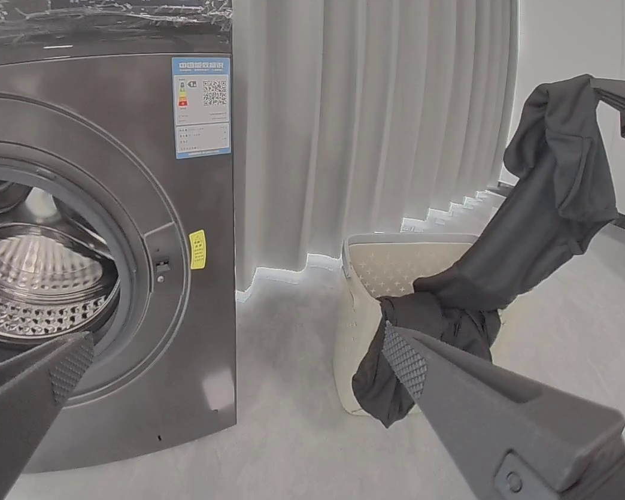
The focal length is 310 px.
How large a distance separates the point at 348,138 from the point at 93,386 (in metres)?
0.976

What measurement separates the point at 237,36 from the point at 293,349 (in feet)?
2.766

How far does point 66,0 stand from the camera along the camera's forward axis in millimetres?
154

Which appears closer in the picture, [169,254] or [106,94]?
[106,94]

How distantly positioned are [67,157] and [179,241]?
16.4cm

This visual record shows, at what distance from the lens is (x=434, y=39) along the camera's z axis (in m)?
1.163

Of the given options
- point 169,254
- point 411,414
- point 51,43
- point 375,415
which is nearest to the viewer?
point 51,43

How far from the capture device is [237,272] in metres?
0.998

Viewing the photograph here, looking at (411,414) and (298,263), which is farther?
(298,263)

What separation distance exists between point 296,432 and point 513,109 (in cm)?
230.2

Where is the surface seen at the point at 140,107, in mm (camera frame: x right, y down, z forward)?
(-166, -137, 251)

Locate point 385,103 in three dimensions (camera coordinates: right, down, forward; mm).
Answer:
(290, -525, 1081)

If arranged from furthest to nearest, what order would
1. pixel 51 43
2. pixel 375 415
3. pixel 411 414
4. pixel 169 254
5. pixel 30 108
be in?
pixel 411 414 > pixel 375 415 > pixel 169 254 > pixel 30 108 > pixel 51 43

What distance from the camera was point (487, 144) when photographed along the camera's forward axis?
1.815 m

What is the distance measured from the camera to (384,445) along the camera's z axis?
25.89 inches

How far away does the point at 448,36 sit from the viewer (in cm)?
115.8

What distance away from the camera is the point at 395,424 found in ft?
2.308

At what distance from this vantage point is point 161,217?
0.329 m

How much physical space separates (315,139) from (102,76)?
75.5 cm

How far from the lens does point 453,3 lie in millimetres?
1081

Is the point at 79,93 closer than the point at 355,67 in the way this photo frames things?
Yes

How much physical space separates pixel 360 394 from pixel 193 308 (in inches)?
13.55

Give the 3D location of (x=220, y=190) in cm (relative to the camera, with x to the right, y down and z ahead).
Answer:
(-10.8, -6.9, 35.0)
